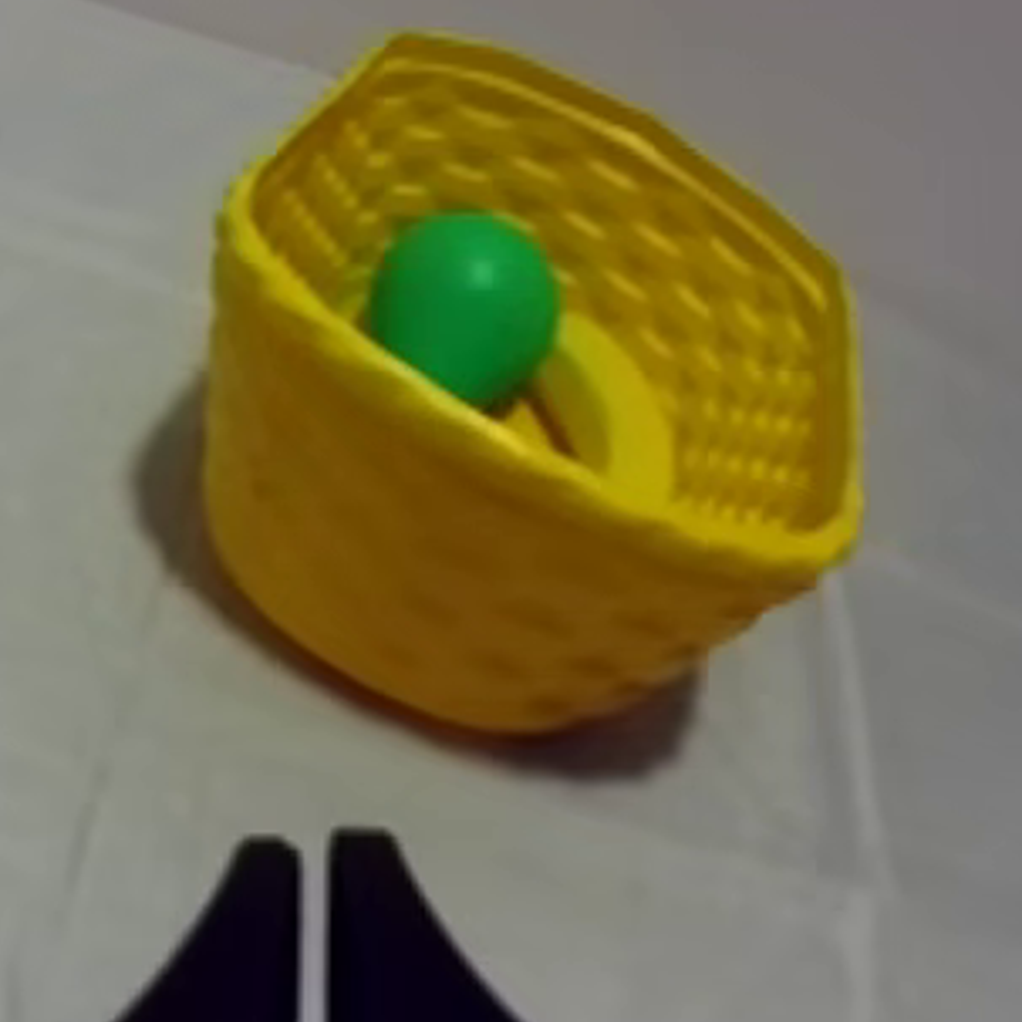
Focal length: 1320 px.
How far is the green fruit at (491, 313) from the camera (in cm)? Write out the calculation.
Real size ~ 6.3 cm
Edges: (388, 245), (547, 351)
Apparent size = sqrt((547 - 388)**2 + (351 - 245)**2) = 191 px
Depth = focal length * real size / apparent size = 1320 * 6.3 / 191 = 43.5 cm
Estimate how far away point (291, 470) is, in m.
0.308
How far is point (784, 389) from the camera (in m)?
0.411
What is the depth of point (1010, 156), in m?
0.595
